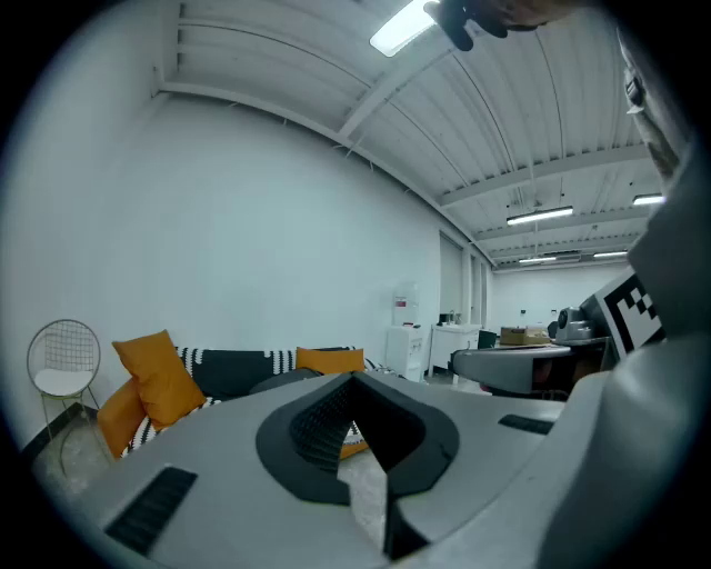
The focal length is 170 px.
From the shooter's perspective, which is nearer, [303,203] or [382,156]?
[303,203]

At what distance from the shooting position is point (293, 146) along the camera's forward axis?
1.27m

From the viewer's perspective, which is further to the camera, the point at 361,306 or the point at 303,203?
the point at 361,306

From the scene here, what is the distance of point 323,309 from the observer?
141.1 centimetres

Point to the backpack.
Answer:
(288, 380)

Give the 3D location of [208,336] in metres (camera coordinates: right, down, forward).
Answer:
(-0.999, 0.332, 0.886)

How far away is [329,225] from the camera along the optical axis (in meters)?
1.48

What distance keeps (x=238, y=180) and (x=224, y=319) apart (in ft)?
3.43

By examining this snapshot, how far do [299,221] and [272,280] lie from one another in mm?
537

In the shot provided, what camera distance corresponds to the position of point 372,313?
5.676 ft

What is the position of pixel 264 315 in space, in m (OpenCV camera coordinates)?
(-0.673, 0.207, 1.128)

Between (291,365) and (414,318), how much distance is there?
1.25m

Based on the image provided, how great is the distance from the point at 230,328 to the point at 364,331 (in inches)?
46.37

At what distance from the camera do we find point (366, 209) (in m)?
1.75

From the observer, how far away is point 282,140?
1200 mm

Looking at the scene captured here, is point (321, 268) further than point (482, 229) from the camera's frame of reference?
No

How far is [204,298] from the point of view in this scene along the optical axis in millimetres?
892

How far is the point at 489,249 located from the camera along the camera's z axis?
14.400 feet
